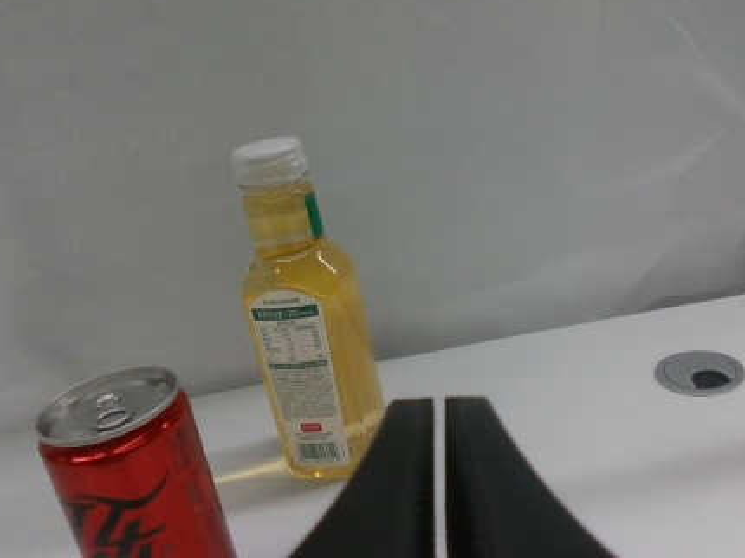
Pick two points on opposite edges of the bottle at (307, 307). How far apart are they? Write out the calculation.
Physical size ~ 6.7 cm
Edge pixels: (248, 321), (360, 296)
Size in the image = sqrt((360 - 248)**2 + (321 - 296)**2) = 115 px
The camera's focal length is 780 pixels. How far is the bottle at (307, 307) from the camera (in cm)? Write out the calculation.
Depth = focal length * physical size / size in the image = 780 * 6.7 / 115 = 45.4 cm
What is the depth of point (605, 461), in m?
0.450
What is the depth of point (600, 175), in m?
0.611
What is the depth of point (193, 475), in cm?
33.3
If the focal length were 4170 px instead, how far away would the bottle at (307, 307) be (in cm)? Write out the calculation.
Depth = focal length * physical size / size in the image = 4170 * 6.7 / 115 = 242.9 cm
